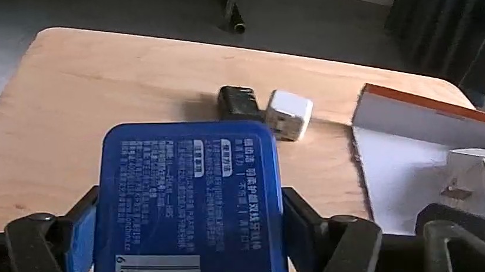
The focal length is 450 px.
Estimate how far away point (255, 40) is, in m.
1.282
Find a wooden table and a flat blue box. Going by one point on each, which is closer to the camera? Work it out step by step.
Wooden table: at (101, 106), depth ~ 36.8 cm
Flat blue box: at (190, 213), depth ~ 12.1 cm
Comparison: 12.1 < 36.8
Closer: flat blue box
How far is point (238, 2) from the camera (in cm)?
147.1
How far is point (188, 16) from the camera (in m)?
1.352
